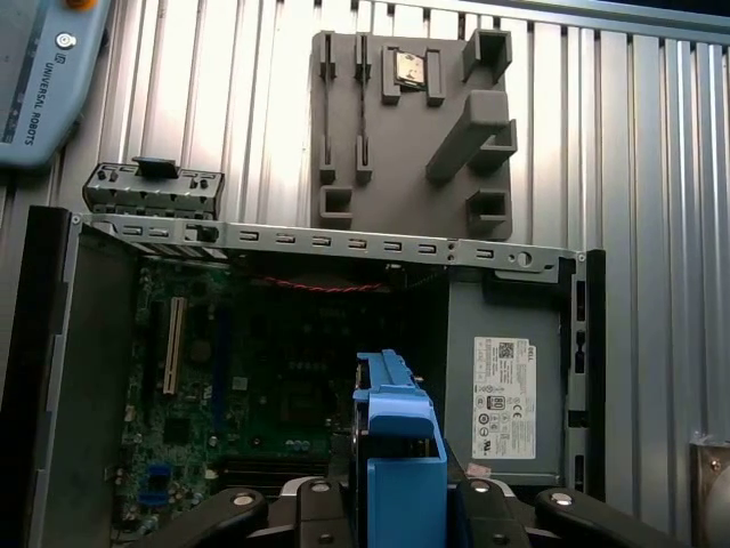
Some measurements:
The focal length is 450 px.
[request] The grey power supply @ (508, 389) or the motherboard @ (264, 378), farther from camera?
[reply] the motherboard
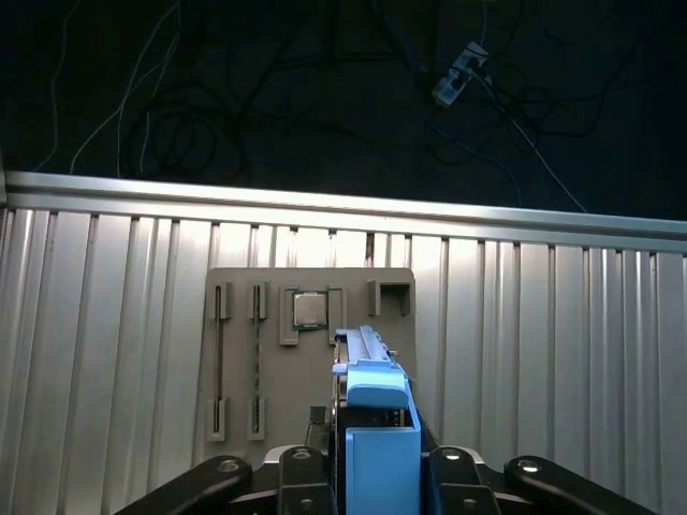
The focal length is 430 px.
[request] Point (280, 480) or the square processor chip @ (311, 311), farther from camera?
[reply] the square processor chip @ (311, 311)
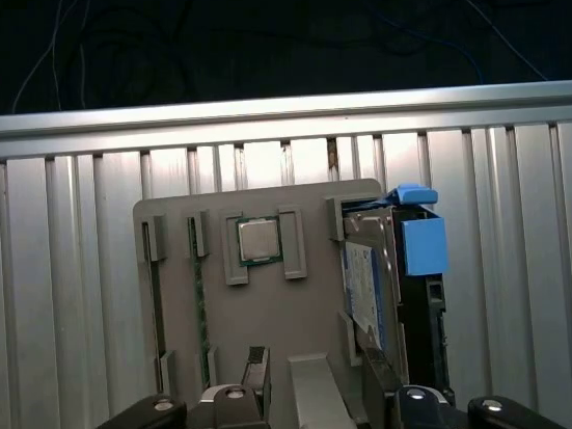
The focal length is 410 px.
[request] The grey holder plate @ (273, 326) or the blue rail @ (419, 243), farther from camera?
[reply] the grey holder plate
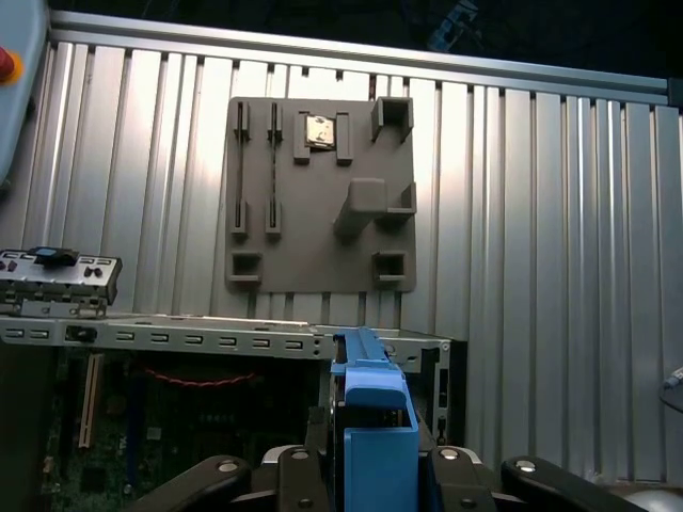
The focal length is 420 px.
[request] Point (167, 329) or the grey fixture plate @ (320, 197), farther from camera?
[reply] the grey fixture plate @ (320, 197)
